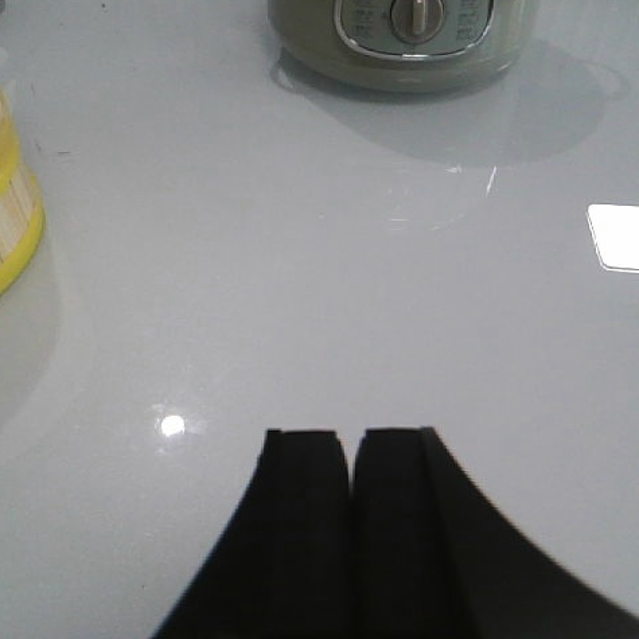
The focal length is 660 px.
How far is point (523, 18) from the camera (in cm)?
54.7
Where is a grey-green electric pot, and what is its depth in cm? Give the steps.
Pixel: (382, 41)
Edge pixels: (283, 42), (523, 42)
Size in the image = 523 - 283 = 240 px
Real size: about 20.5 cm
Depth = focal length * real size / size in the image = 660 * 20.5 / 240 = 56.4 cm
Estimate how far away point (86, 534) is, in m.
0.310
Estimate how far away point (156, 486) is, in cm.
32.7
